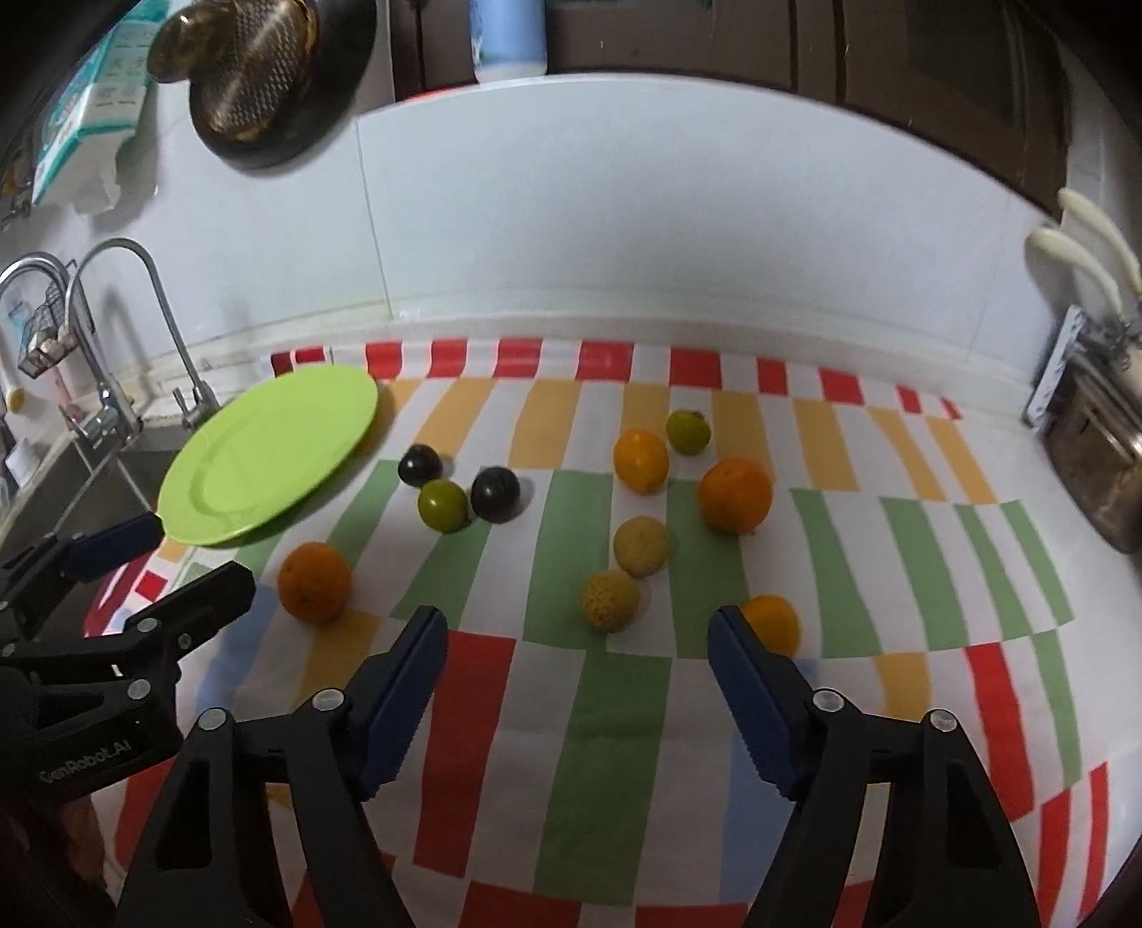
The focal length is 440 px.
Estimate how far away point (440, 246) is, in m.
0.32
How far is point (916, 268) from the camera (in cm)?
26.8
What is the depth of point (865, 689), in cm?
15.8
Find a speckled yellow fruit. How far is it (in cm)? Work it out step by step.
Location: (608, 600)
Endpoints: (589, 622), (631, 579)
Span in the image = √((631 − 589)² + (622 − 579)²) = 60 px
True span ≈ 2.6 cm
Distance = focal length × true span / span in the image = 440 × 2.6 / 60 = 19.1 cm
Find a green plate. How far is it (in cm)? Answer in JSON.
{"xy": [287, 433], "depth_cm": 31.1}
